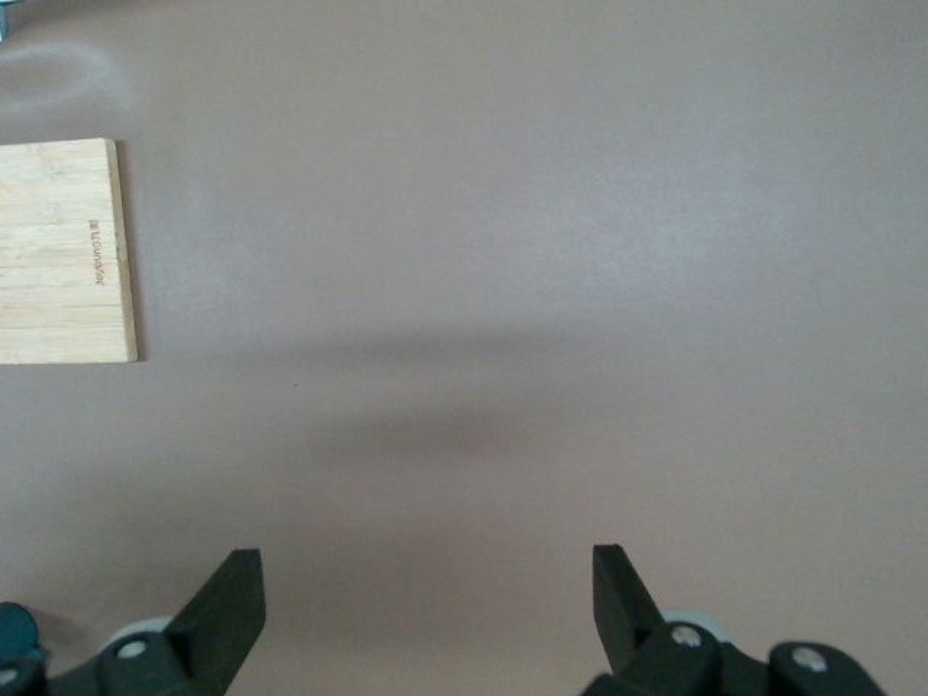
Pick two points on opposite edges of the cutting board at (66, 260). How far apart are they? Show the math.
True size ≈ 23.6 cm
Edge pixels: (64, 143), (68, 362)
Size in the image = √((68 - 64)² + (362 - 143)²) = 219 px
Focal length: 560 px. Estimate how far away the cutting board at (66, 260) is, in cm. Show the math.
Depth = focal length · true size / size in the image = 560 · 23.6 / 219 = 60.3 cm
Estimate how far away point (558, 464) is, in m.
0.569
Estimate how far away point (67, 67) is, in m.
0.594
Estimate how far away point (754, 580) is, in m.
0.554
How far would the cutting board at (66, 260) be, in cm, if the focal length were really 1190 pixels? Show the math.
Depth = focal length · true size / size in the image = 1190 · 23.6 / 219 = 128.2 cm
